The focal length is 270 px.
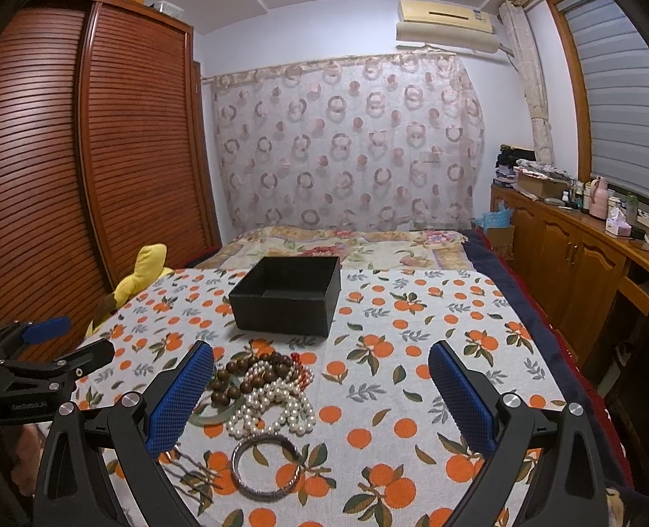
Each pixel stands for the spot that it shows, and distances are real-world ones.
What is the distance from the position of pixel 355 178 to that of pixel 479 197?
1.11 m

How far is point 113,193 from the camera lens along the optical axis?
73.6 centimetres

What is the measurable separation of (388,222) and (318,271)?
1.90m

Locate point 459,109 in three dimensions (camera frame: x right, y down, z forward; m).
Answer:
(1.099, -1.261, 1.686)

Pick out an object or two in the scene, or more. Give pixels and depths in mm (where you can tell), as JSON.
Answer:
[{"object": "wooden cabinet", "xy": [581, 260]}, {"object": "pale green jade bangle", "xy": [212, 420]}, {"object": "white pearl strand", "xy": [275, 404]}, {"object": "silver bangle", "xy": [265, 466]}, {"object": "yellow plush toy", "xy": [138, 277], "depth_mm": 603}]

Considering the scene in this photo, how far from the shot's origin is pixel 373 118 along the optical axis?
188.1 centimetres

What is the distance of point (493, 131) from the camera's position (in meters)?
1.71

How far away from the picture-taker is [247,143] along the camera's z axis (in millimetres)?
2092

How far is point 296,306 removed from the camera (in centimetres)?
31.0

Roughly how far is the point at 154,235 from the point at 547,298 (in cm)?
209.8

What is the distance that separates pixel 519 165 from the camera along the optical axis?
1.39m

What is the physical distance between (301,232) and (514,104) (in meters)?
2.14

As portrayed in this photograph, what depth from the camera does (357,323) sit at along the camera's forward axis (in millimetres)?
342

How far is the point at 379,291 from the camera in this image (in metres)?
0.41

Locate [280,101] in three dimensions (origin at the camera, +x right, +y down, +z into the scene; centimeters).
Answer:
(-36.4, -136.5, 191.8)

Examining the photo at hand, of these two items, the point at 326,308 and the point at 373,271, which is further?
the point at 373,271

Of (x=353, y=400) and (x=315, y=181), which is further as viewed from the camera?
(x=315, y=181)
